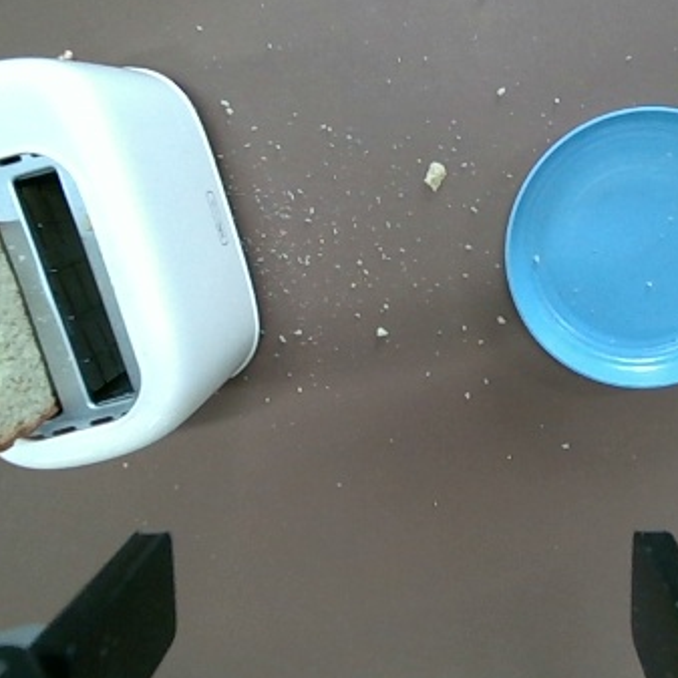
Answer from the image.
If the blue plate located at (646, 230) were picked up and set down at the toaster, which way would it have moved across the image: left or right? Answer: left
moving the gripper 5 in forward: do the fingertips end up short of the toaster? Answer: yep
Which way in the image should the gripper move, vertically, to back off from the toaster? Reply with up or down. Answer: down
